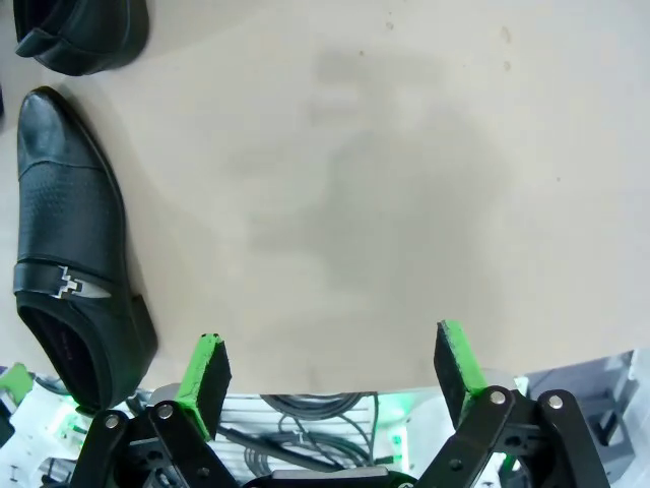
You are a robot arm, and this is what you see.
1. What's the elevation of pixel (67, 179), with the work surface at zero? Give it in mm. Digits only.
34
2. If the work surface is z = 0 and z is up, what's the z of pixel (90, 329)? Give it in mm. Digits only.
70
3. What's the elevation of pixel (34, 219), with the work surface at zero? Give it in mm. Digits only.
55
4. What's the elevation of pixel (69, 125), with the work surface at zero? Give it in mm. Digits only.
20
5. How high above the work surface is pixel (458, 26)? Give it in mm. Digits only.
0
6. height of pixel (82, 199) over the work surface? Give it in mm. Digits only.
32
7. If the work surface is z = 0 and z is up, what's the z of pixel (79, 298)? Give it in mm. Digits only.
66
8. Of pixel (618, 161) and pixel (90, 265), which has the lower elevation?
pixel (618, 161)
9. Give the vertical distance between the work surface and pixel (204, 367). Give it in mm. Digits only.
160
